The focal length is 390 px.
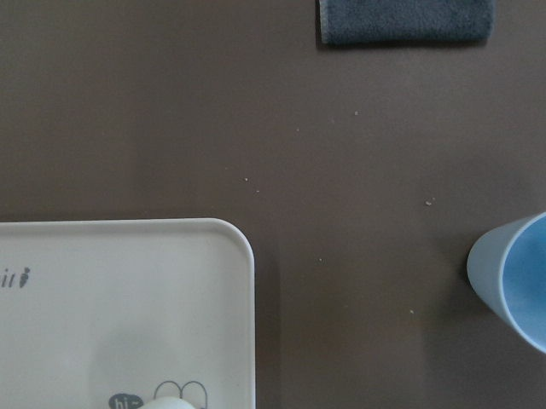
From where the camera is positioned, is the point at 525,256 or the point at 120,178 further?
the point at 120,178

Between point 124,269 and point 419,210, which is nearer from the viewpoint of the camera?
point 419,210

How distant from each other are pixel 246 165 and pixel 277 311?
0.113 m

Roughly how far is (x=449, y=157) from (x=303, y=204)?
11.0 centimetres

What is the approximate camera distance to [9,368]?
1.049ft

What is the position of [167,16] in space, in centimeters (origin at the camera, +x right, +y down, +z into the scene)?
(-8.8, -15.4, 32.4)

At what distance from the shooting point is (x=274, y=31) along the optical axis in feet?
1.015

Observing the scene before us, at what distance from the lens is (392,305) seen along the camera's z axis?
0.280 m

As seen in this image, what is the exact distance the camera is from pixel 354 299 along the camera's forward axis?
0.285 metres

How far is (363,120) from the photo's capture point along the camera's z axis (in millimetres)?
294

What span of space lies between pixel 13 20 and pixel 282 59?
0.246 meters

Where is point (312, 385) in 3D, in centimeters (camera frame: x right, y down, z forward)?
(2.8, 13.2, 28.4)

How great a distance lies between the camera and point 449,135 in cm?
28.4

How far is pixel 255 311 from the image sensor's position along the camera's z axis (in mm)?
295

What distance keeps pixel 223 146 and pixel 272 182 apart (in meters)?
0.048

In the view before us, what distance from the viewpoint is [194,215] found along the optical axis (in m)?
0.308

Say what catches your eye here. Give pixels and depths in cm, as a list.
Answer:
- grey cloth (404, 21): 28.3 cm
